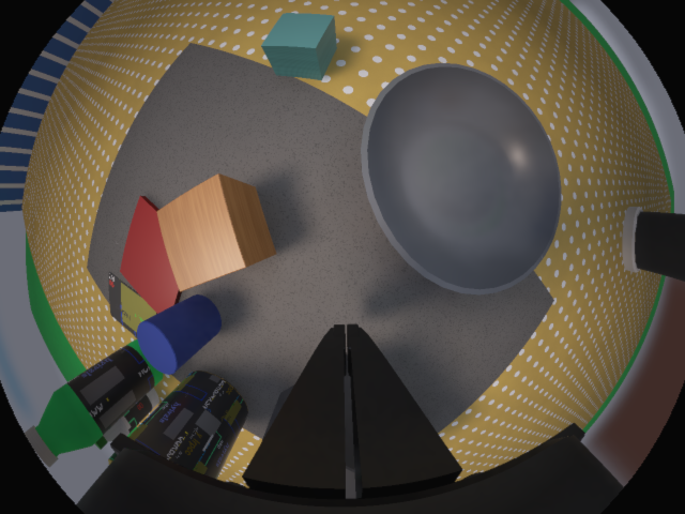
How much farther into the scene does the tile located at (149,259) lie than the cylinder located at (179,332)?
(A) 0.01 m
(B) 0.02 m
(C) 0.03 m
(C) 0.03 m
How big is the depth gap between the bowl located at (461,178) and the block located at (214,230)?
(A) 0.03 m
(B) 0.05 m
(A) 0.03 m
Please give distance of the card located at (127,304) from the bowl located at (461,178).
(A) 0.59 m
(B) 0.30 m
(B) 0.30 m
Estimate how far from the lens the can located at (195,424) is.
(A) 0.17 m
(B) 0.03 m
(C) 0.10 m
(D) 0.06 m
(C) 0.10 m
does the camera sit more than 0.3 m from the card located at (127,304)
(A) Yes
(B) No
(B) No
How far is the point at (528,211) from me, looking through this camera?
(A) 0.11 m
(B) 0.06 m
(A) 0.11 m
